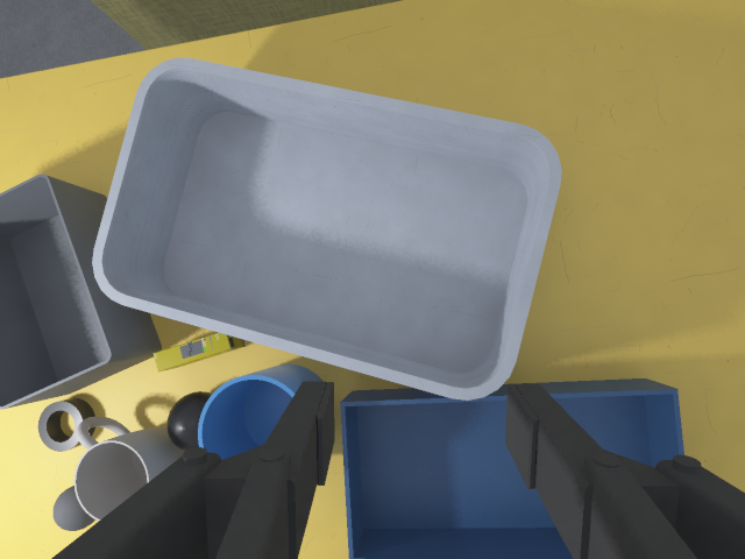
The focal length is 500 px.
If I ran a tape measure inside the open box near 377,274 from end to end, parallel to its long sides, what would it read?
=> approximately 13.4in
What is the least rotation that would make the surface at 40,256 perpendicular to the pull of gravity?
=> approximately 0 deg
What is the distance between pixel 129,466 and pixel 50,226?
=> approximately 10.7in
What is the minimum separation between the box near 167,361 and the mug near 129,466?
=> approximately 2.2in
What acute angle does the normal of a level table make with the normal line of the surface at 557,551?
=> approximately 90 deg
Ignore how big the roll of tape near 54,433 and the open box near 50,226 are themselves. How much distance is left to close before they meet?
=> approximately 0.2in
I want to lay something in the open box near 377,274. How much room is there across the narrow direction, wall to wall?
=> approximately 7.8in
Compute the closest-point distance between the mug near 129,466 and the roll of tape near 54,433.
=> approximately 1.1in
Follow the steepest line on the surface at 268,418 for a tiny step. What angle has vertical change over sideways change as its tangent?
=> approximately 0 deg
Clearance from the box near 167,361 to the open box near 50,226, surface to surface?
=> approximately 0.5in
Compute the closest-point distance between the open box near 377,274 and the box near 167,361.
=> approximately 0.3in
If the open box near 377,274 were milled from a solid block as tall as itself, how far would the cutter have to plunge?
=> approximately 3.7in
